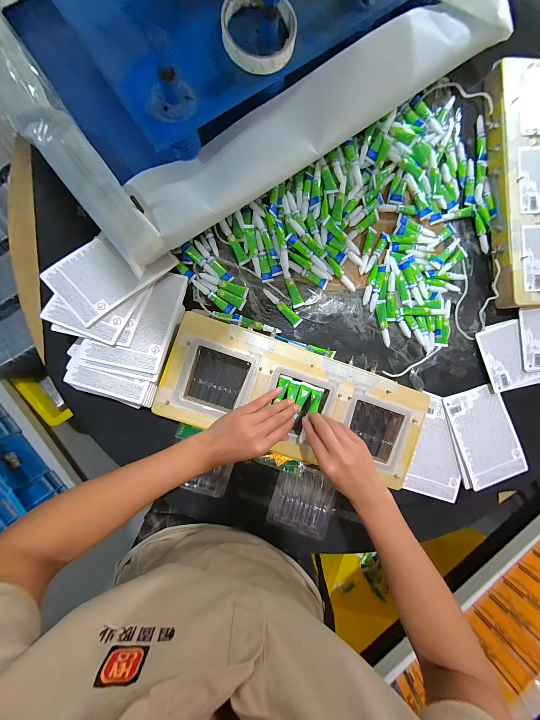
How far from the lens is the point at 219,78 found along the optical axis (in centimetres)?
33.1

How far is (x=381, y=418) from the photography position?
1.464ft

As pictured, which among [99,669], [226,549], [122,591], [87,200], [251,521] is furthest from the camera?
[251,521]

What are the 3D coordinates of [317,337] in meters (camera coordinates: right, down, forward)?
(0.084, -0.039, 0.467)

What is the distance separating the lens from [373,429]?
0.45m

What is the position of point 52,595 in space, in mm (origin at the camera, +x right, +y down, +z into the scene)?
(-341, 368, 416)

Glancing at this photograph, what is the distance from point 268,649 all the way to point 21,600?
0.653ft

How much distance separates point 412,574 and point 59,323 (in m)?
0.58

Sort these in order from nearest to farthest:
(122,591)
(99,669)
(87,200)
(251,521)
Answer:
(99,669)
(122,591)
(87,200)
(251,521)

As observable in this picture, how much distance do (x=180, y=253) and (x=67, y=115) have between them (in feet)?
0.66

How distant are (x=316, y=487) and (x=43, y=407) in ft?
2.07

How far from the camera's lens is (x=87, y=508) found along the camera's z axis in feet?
0.99

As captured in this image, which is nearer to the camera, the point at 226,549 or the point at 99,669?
the point at 99,669

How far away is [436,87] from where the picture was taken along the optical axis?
485 mm

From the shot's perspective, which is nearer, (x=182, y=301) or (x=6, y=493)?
(x=182, y=301)

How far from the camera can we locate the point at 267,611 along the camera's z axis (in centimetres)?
25.0

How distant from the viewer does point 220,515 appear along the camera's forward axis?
452 mm

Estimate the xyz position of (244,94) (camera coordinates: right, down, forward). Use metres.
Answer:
(-0.032, -0.332, 0.333)

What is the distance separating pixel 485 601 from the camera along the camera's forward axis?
0.49 meters

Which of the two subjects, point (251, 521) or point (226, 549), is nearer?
point (226, 549)

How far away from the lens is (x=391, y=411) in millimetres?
444

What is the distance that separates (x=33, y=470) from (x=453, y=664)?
2.485 feet

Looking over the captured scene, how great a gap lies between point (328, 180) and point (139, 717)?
587 millimetres
